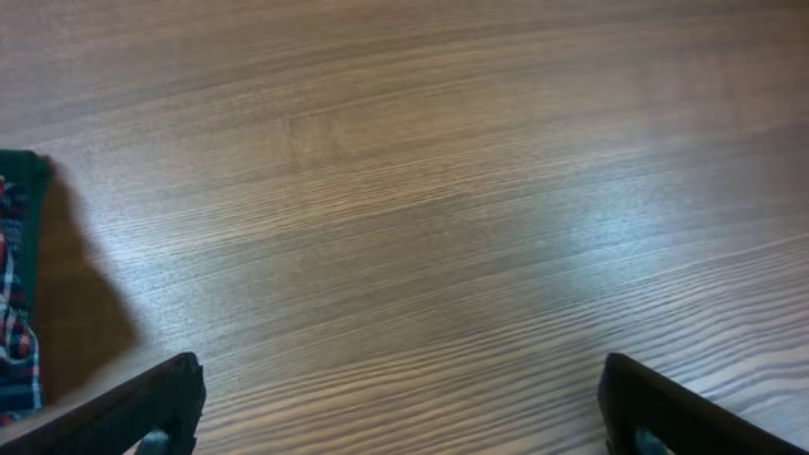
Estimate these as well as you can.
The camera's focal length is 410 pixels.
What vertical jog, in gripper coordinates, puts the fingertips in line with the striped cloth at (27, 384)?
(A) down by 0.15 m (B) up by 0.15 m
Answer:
(A)
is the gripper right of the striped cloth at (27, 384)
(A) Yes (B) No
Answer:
(A)
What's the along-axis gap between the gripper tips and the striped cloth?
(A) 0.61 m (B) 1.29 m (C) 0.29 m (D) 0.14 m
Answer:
(D)
